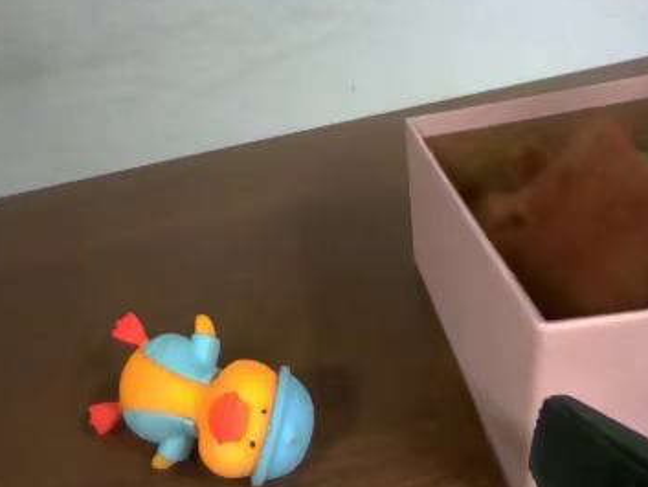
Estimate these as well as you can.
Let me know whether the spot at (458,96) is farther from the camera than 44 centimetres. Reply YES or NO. YES
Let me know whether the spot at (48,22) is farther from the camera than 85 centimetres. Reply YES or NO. NO
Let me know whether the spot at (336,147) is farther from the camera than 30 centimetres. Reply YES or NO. YES
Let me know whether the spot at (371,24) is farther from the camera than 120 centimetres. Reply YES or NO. NO
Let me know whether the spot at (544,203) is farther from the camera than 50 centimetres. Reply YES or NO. NO
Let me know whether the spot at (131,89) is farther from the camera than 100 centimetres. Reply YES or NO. NO
